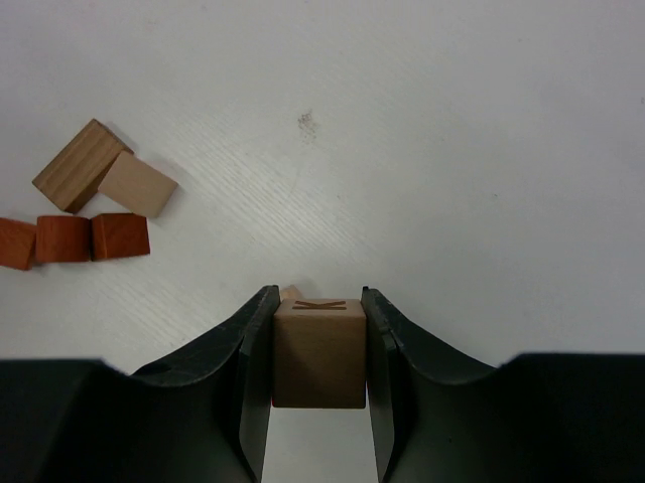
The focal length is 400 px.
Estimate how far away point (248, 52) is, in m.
0.278
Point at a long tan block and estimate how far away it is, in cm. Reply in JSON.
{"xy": [79, 166], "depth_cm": 25.8}
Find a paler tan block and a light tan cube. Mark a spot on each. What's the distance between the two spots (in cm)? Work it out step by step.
Paler tan block: pixel (139, 183), depth ≈ 24.4 cm
Light tan cube: pixel (319, 354), depth ≈ 11.7 cm
Gap in the image plane ≈ 13.1 cm
Depth gap = 24.4 - 11.7 = 12.7 cm
Total distance = √(gap in the image plane² + depth gap²) = √(13.1² + 12.7²) = 18.2 cm
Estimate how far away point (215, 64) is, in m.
0.277
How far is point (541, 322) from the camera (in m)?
0.272
